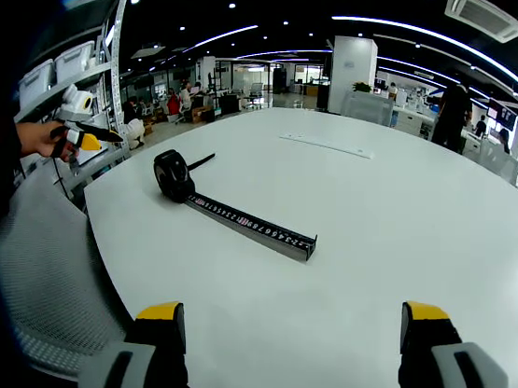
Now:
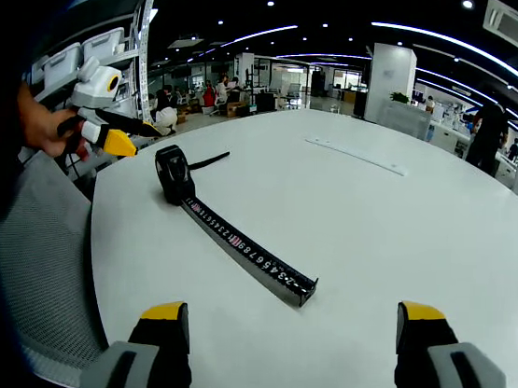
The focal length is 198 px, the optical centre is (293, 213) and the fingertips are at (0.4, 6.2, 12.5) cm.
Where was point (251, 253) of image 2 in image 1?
[259, 227]
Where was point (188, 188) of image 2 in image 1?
[188, 187]
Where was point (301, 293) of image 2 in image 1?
[305, 249]
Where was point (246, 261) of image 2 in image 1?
[257, 234]
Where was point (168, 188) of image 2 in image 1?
[169, 189]
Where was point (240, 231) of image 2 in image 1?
[246, 213]
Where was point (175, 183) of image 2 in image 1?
[176, 183]
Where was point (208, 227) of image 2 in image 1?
[216, 214]
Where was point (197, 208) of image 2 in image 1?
[201, 202]
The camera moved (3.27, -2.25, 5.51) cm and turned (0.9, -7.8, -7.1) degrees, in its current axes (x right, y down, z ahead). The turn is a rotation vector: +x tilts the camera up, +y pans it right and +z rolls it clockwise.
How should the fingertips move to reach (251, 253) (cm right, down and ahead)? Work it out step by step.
Same point in image 1: (259, 227)
Lens distortion: small
Without the rotation = (259, 227) rotated by (-0.9, 7.8, 7.1) degrees = (285, 227)
Shift in x = 285 - 251 = 34 px
Pixels from centre = 285 - 293 = -8 px
Depth = (focal length × move right - pixels from centre × move ahead) / shift = (198 × 3.27 - (-8) × 5.51) / 34 = (647.46 - (-44.08)) / 34 = 691.54 / 34 = 20.3 cm
Right of the camera ≈ -4.5 cm
Down from the camera ≈ 4.2 cm
From the fingertips = (right, down, depth) - fingertips = (-4.5, 4.2, 20.3) - (0.4, 6.2, 12.5) = (-4.9, -2.0, 7.8) cm
Between the fingers? no
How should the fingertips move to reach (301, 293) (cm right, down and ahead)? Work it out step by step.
Same point in image 1: (305, 249)
Lens distortion: too large to triangulate
Depth by eye ≈ 16.4 cm
Right of the camera ≈ 0.6 cm
Down from the camera ≈ 7.0 cm
From the fingertips = (right, down, depth) - fingertips = (0.6, 7.0, 16.4) - (0.4, 6.2, 12.5) = (0.2, 0.8, 3.9) cm
Between the fingers? no
